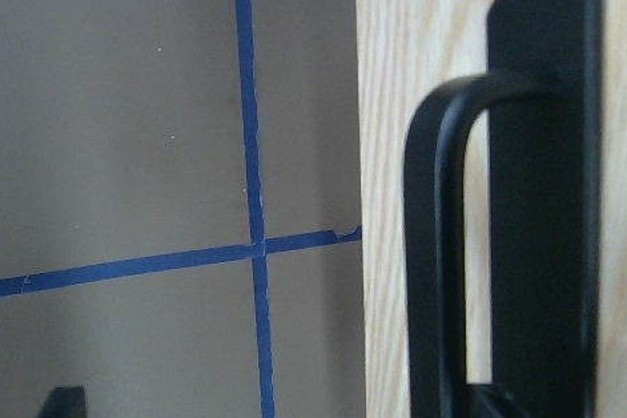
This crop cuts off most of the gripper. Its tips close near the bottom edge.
> How far laterally do the gripper fingers have to travel to be aligned with the handle near (430, 334)?
It comes to 3.4 cm to the right.
